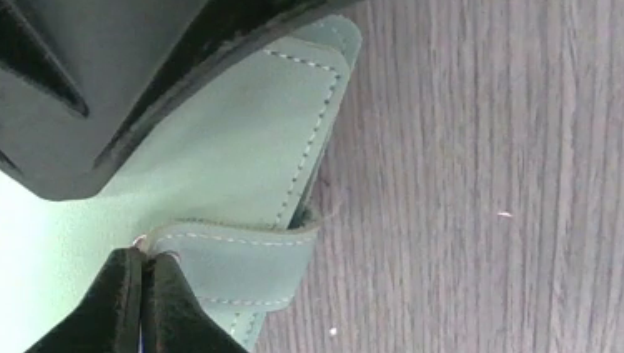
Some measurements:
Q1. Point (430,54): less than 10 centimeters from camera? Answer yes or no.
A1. no

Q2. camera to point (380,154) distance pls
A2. 17.4 centimeters

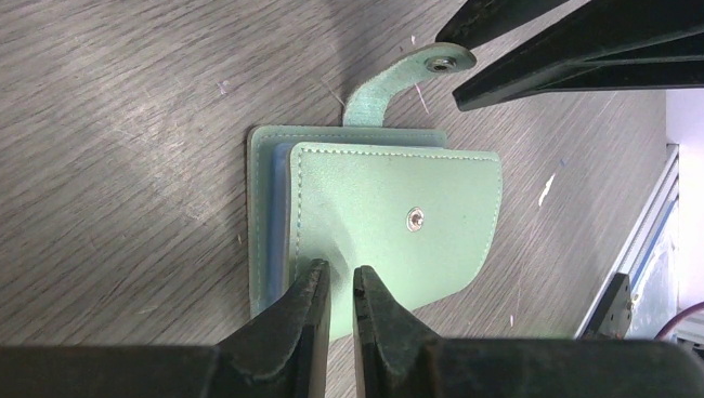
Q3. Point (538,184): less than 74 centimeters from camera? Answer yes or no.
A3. yes

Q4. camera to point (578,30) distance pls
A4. 11.7 centimeters

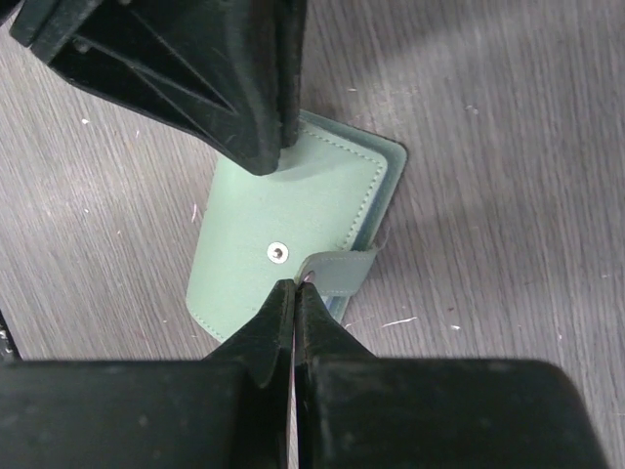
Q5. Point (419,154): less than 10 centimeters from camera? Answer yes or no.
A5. no

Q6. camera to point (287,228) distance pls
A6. 17.2 centimeters

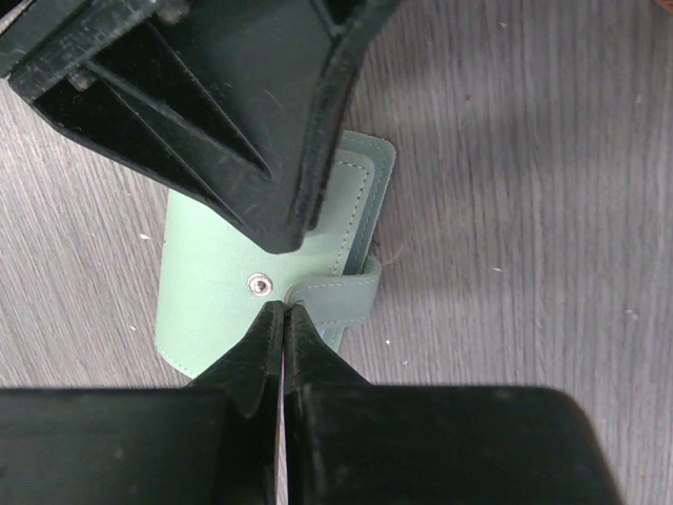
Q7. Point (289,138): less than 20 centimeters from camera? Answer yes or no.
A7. yes

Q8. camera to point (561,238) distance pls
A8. 16.3 centimeters

